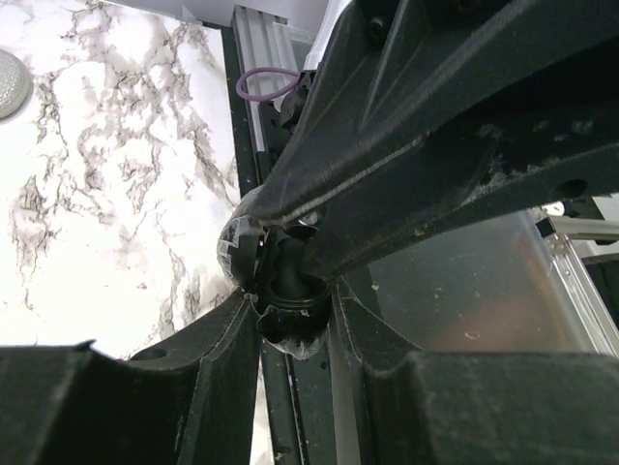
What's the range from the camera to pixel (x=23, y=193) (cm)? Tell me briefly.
Pixel (x=23, y=193) is at a depth of 35.6 cm.

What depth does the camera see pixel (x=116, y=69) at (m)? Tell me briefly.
Looking through the camera, pixel (x=116, y=69) is about 0.467 m away.

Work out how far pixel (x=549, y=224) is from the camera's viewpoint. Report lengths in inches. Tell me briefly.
From where the picture was taken, pixel (x=549, y=224) is about 26.0 in away.

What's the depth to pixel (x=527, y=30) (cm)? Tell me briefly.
The estimated depth of pixel (x=527, y=30) from the camera is 7.4 cm.

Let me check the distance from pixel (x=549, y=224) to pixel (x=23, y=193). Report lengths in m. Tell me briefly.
A string stretched from pixel (x=549, y=224) to pixel (x=23, y=193) would measure 0.758 m.

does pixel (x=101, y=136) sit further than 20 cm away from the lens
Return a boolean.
True

